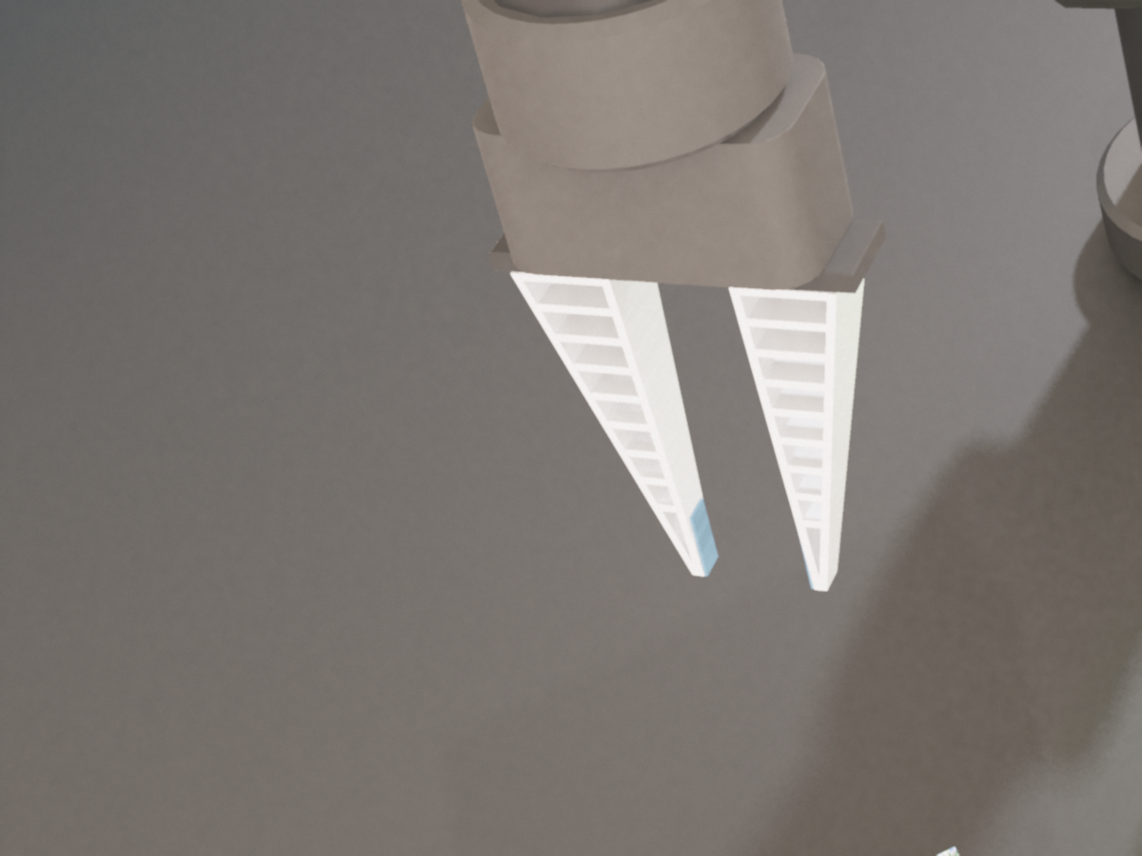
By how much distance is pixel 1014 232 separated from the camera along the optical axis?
46.19 inches

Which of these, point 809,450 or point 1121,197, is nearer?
point 809,450

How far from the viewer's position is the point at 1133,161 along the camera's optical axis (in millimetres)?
1130

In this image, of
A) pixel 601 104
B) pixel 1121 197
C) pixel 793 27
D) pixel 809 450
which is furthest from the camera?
pixel 793 27

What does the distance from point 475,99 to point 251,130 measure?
0.13 meters

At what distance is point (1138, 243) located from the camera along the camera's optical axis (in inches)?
43.51

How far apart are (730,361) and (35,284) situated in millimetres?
414

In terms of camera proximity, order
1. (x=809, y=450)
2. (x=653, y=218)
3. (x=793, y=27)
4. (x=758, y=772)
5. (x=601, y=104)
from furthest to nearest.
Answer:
(x=793, y=27), (x=758, y=772), (x=809, y=450), (x=653, y=218), (x=601, y=104)

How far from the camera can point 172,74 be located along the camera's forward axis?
146.2cm

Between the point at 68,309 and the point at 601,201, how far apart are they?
0.78 metres

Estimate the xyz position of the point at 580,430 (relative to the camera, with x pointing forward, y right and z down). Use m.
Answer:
(1.173, 0.005, 0.001)

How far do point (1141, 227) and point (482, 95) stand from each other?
1.320 ft

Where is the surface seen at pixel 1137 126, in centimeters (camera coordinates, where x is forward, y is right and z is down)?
(110.1, 24.5, -13.1)

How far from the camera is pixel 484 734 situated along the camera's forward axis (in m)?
1.07

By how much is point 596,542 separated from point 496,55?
1.827ft

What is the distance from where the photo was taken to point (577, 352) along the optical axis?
0.68 metres

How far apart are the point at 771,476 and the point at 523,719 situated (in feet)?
0.51

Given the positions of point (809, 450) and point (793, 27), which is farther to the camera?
point (793, 27)

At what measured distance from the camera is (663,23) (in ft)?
1.85

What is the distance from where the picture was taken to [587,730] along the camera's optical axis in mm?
1056

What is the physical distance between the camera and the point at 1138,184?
1.12 metres

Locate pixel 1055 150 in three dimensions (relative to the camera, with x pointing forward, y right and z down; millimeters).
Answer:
(1201, 229, -131)

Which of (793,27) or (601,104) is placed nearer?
(601,104)
